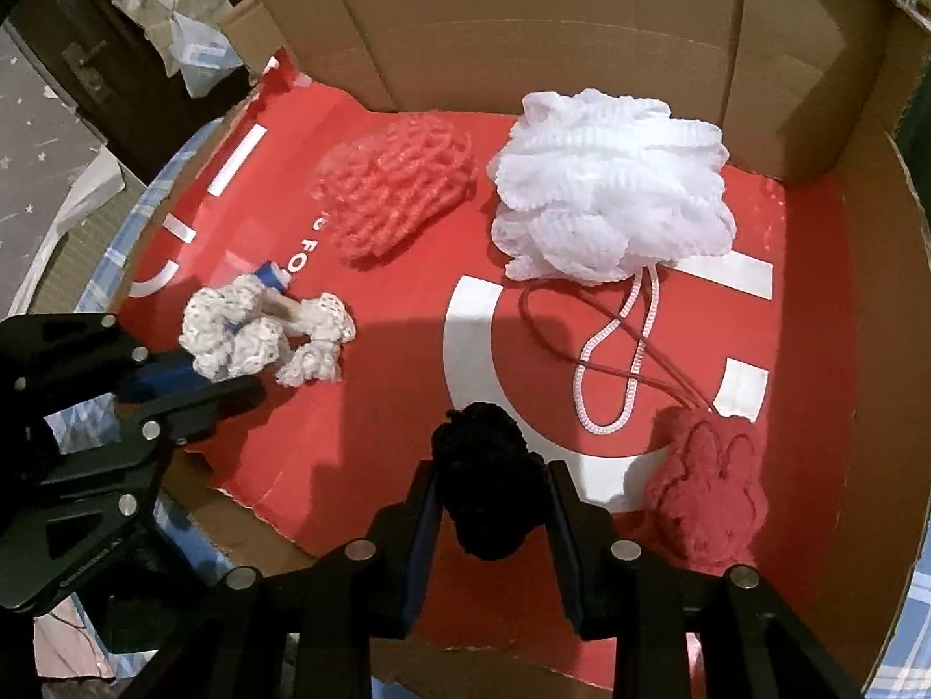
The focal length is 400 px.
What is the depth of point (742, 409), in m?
0.134
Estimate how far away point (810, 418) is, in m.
0.115
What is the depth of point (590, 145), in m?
0.111
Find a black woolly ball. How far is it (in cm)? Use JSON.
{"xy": [494, 489], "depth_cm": 11.2}
